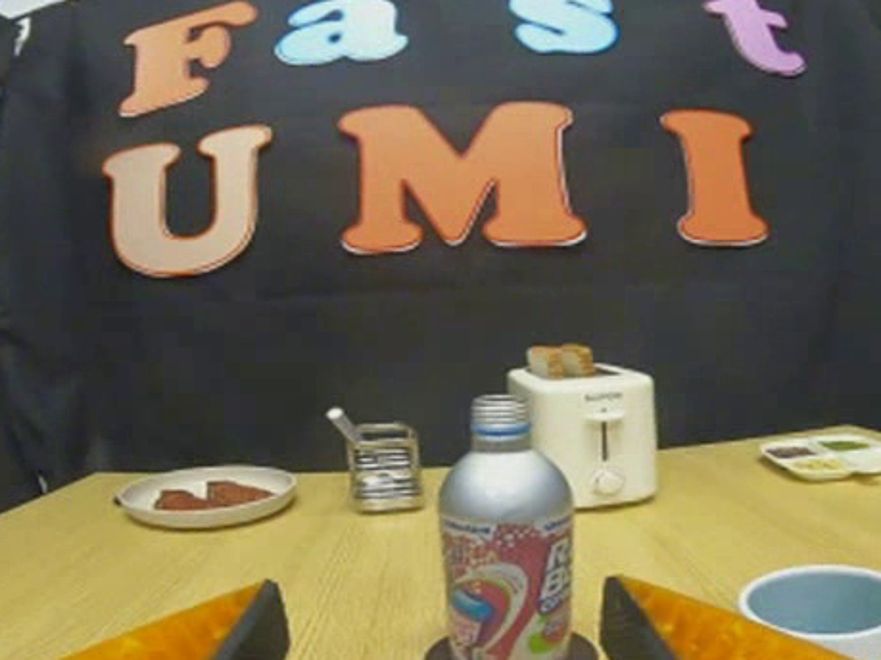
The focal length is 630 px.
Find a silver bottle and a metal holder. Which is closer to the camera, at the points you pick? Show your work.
Silver bottle: pixel (503, 543), depth ≈ 27.5 cm
Metal holder: pixel (382, 463), depth ≈ 63.2 cm
Depths: 27.5 < 63.2
Answer: silver bottle
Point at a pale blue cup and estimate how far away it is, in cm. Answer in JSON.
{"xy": [826, 611], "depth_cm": 23.0}
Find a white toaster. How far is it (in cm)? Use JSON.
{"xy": [584, 428], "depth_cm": 56.5}
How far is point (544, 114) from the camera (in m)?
0.85
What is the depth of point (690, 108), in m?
0.82
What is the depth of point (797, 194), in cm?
80.5
